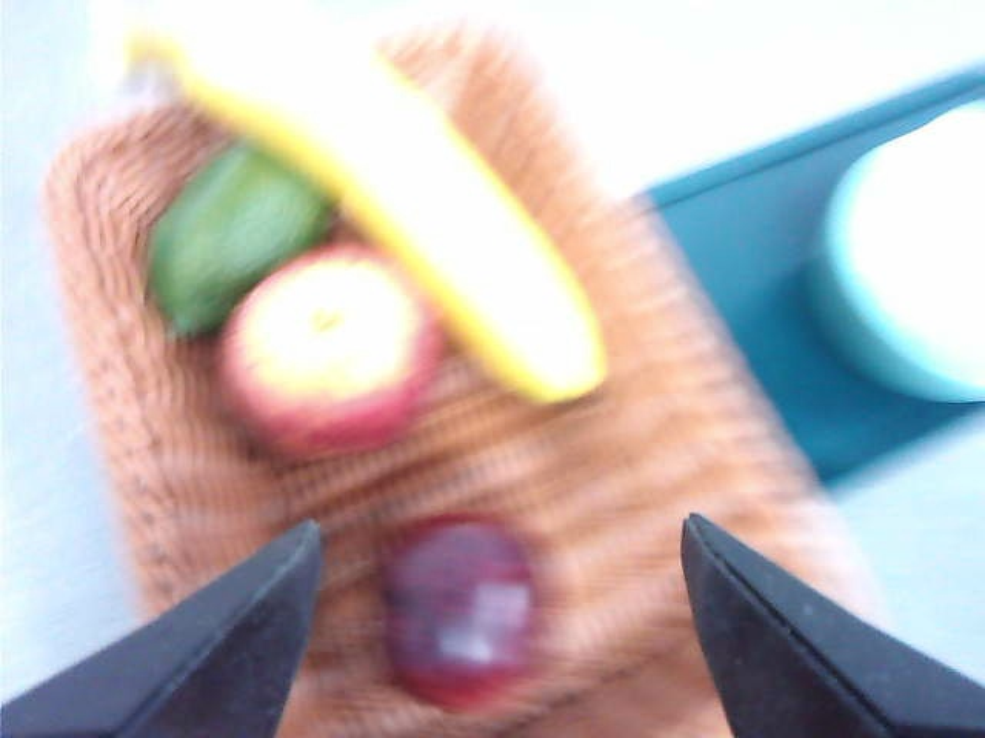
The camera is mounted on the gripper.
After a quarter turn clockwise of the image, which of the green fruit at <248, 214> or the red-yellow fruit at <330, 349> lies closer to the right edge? the green fruit
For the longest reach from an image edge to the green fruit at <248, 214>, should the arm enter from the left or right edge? right
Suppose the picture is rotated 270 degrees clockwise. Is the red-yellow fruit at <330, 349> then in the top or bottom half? bottom
